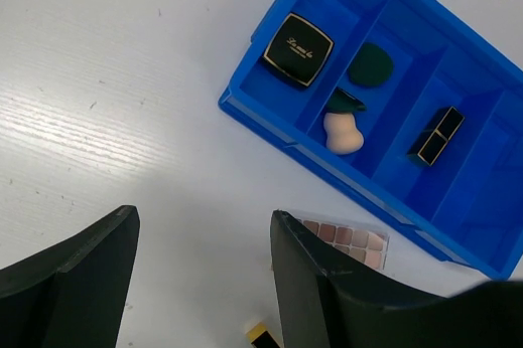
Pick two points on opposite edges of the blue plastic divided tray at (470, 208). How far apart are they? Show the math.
True size ≈ 20.5 cm
Opposite edges: (350, 197), (469, 28)
Apparent size = √((469 - 350)² + (197 - 28)²) = 207 px
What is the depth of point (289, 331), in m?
0.109
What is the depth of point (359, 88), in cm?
45.3
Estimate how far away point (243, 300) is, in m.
0.433
